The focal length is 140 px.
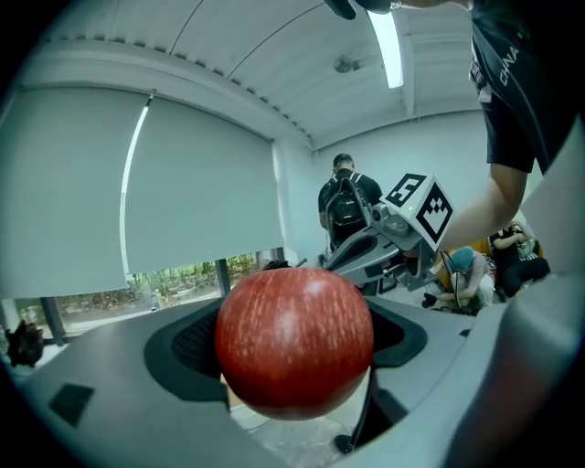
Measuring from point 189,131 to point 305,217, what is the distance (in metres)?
2.006

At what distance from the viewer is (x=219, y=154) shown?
139.7cm

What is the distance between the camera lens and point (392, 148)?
78.90 inches

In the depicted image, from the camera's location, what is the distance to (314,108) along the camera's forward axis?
1855mm

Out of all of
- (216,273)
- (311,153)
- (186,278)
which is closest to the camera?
(186,278)

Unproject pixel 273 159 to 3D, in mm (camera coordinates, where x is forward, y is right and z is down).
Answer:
(2149, -326, -1247)

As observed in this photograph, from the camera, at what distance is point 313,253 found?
2414 mm

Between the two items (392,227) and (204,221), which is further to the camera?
(204,221)

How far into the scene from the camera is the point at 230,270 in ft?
5.246

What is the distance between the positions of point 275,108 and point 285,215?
1.782 meters

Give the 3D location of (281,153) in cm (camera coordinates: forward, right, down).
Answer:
(209.0, -18.4, -133.1)

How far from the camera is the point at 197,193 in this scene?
3.931ft

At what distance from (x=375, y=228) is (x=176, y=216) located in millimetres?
1455

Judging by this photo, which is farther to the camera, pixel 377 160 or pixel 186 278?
pixel 377 160

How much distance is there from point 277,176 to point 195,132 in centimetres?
132.5

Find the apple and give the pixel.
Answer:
(294,341)

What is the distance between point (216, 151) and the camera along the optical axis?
4.454 ft

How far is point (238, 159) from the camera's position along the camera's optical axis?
1603 millimetres
